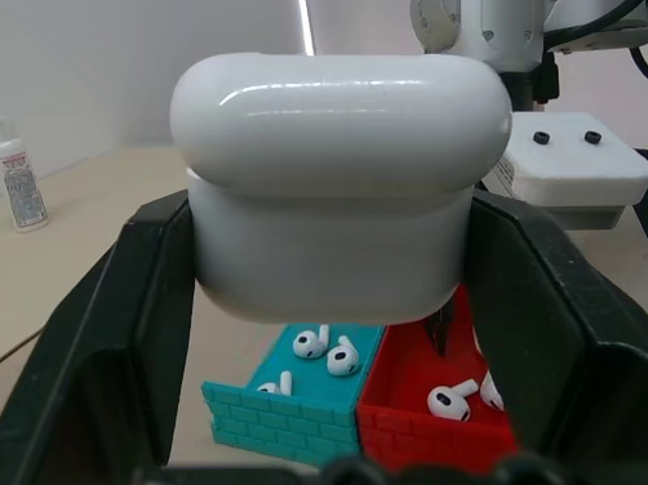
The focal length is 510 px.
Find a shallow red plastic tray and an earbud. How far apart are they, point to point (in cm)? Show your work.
Shallow red plastic tray: pixel (400, 435), depth ≈ 19.2 cm
Earbud: pixel (309, 346), depth ≈ 27.4 cm
Offset in the image plane ≈ 3.0 cm
Depth offset = 27.4 - 19.2 = 8.2 cm
Distance = √(offset in the image plane² + depth offset²) = √(3.0² + 8.2²) = 8.7 cm
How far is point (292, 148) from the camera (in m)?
0.07
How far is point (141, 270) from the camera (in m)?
0.07
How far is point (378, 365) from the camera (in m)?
0.23
